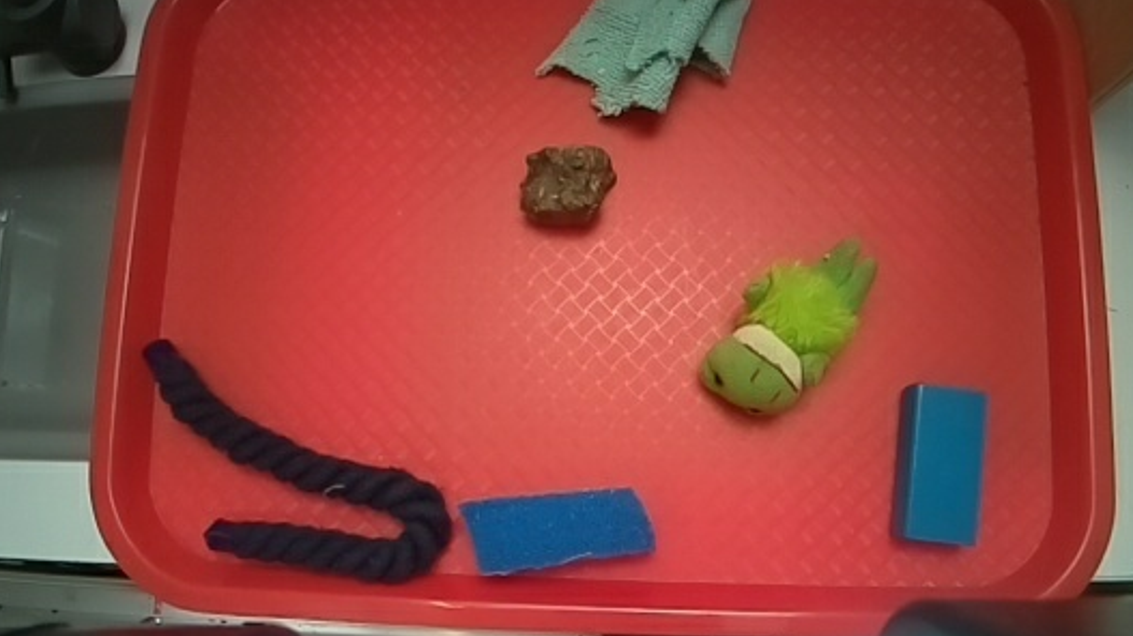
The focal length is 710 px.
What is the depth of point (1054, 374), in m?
0.289
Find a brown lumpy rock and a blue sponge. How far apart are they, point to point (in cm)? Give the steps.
Brown lumpy rock: at (568, 181), depth ≈ 28.6 cm
Blue sponge: at (555, 527), depth ≈ 27.4 cm
Offset in the image plane ≈ 13.8 cm
Depth offset = 28.6 − 27.4 = 1.2 cm
Distance = √(offset in the image plane² + depth offset²) = √(13.8² + 1.2²) = 13.9 cm
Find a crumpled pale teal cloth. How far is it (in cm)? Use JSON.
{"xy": [656, 13], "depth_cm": 29.1}
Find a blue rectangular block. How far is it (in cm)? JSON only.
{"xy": [940, 460], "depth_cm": 27.7}
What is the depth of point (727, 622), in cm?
26.9
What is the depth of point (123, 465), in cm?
28.3
